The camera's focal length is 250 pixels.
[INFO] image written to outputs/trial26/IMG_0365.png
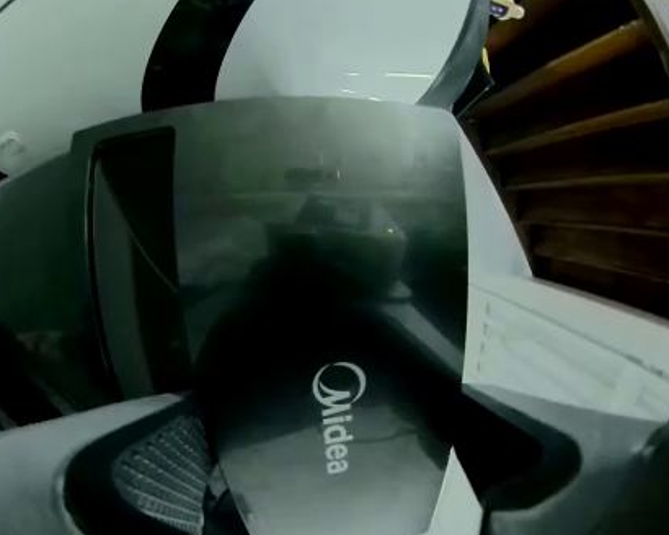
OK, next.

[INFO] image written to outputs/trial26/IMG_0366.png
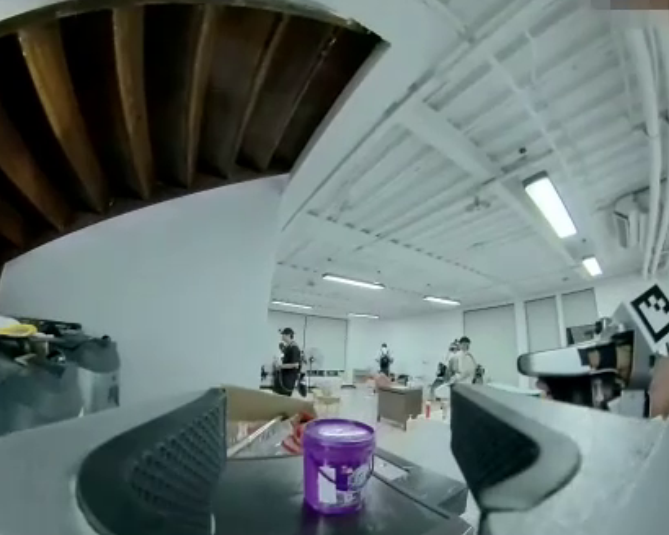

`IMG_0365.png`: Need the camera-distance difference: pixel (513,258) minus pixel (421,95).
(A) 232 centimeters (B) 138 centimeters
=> B
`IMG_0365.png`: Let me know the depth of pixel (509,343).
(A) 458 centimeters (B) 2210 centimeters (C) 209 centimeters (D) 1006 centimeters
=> C
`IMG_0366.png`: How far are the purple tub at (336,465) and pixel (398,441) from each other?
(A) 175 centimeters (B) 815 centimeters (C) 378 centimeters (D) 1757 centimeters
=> C
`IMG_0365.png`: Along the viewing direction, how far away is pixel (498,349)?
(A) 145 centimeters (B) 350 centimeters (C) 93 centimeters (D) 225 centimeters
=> D
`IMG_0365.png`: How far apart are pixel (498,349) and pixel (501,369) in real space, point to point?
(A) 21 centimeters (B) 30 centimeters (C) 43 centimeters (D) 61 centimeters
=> A
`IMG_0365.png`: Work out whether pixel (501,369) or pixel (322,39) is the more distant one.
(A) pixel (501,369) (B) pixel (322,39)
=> A
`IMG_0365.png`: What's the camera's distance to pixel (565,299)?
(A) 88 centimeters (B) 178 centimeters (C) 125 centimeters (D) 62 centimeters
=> C
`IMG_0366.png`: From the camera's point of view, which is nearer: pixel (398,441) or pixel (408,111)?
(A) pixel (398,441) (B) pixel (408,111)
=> B
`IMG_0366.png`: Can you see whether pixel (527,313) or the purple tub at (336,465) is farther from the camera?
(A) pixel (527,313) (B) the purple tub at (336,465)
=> A
